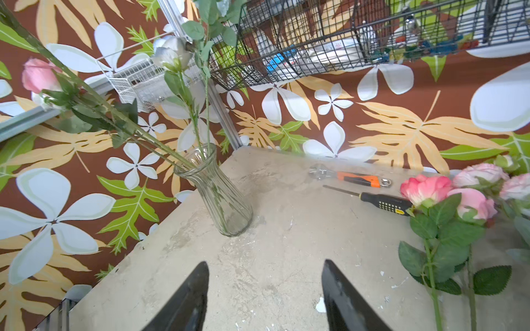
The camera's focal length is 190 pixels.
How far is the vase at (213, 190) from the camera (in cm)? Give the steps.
Physical span ≈ 22.5 cm
Endpoints: (190, 151), (239, 234)
Span in pixels = sqrt((239 - 190)^2 + (234 - 151)^2) = 96 px
Distance from the camera = focal length * physical span / span in pixels = 190 * 22.5 / 96 = 44.5 cm
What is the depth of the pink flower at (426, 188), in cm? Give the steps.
Physical span ≈ 4.8 cm
Endpoints: (425, 206), (427, 177)
Span in pixels = sqrt((427 - 425)^2 + (206 - 177)^2) = 29 px
Distance from the camera = focal length * physical span / span in pixels = 190 * 4.8 / 29 = 31.4 cm
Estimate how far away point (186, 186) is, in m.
0.758
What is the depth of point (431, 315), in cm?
25.6
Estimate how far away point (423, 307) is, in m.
0.265
